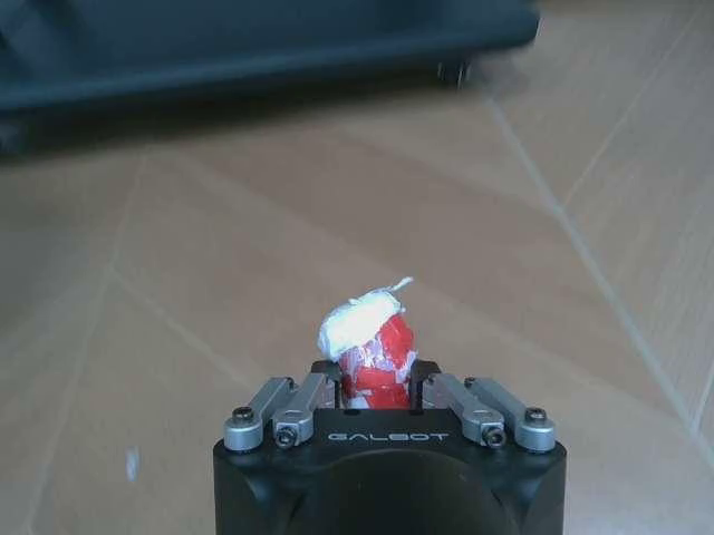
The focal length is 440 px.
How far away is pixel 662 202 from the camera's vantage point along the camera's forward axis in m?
0.395

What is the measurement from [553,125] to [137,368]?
1.551 ft

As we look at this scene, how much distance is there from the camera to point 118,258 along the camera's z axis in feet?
1.280

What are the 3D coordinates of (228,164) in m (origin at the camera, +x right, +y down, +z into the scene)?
(-0.132, -0.114, 0.468)

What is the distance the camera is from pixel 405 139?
0.475 metres

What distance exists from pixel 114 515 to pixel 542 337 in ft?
0.985

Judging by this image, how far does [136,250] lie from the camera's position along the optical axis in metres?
0.395

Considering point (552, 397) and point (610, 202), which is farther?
point (610, 202)

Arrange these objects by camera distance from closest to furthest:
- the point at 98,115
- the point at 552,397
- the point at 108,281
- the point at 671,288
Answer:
the point at 552,397 → the point at 671,288 → the point at 108,281 → the point at 98,115

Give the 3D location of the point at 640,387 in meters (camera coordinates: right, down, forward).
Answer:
(0.192, 0.077, 0.287)

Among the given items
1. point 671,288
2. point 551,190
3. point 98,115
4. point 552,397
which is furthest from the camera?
point 98,115

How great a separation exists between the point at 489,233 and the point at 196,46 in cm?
36.6

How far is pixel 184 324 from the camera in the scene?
340mm

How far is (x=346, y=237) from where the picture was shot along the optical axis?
1.275ft

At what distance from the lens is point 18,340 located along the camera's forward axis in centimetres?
34.2

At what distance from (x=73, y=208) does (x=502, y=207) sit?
422mm

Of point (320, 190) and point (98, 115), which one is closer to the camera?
point (320, 190)

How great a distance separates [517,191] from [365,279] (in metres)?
0.178

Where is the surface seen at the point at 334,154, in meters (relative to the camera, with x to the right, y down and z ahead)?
(-0.018, -0.125, 0.467)

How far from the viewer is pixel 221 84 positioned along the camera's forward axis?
447mm

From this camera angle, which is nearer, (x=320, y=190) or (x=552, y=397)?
(x=552, y=397)

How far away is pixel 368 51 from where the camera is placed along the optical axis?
444 mm

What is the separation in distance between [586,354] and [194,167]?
1.340ft
